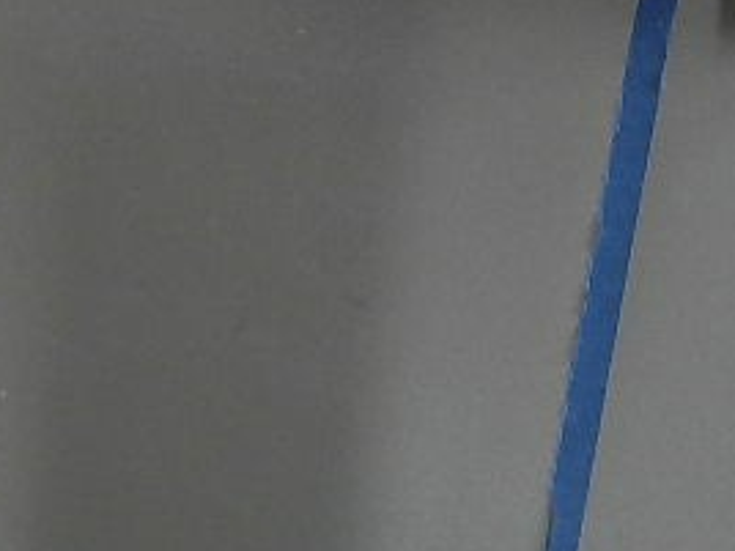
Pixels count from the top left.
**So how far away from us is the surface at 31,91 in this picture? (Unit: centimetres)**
33.8

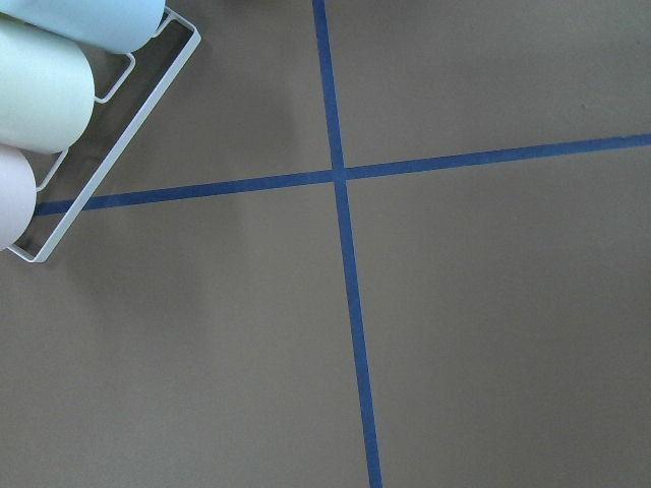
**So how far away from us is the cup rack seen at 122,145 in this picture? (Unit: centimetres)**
37.8

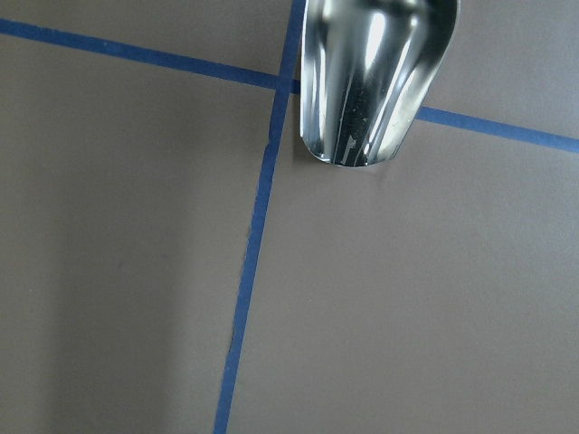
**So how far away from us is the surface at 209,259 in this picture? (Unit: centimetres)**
31.0

